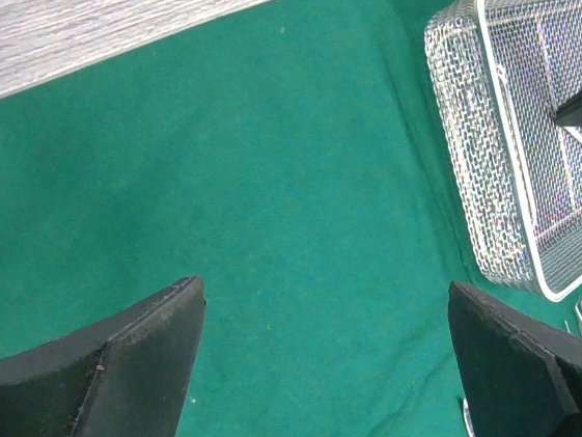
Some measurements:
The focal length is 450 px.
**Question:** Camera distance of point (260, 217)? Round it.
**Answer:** 29 centimeters

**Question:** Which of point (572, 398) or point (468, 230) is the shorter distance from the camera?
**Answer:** point (572, 398)

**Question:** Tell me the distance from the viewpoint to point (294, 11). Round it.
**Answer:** 31 centimeters

